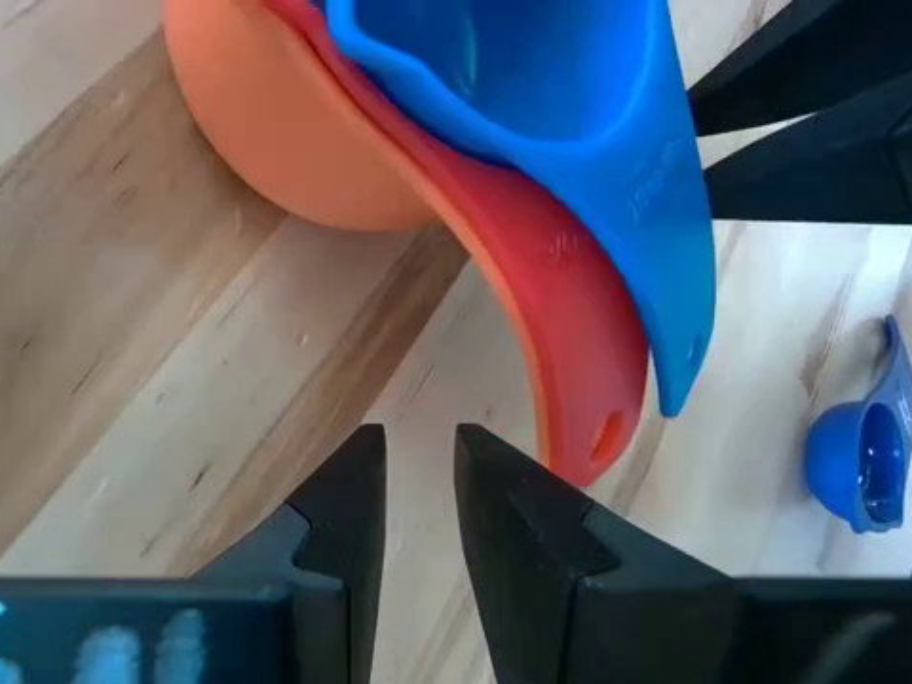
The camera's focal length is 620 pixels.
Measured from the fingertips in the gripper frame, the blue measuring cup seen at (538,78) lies two centimetres right, six centimetres up and three centimetres forward.
